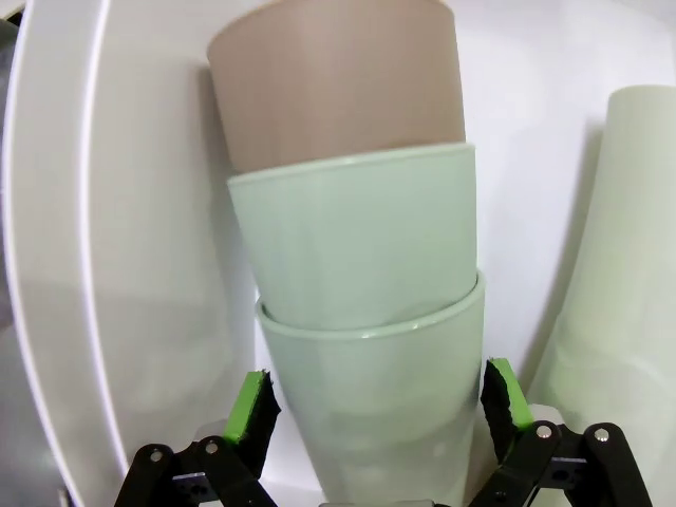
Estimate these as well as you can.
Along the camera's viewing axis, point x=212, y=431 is 10.2 cm out.
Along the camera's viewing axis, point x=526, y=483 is 7.1 cm out.
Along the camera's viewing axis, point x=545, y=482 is 8.4 cm out.
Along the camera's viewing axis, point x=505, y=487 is 7.1 cm out.
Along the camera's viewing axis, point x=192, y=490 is 8.8 cm out.
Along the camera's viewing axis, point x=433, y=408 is 11.5 cm out.
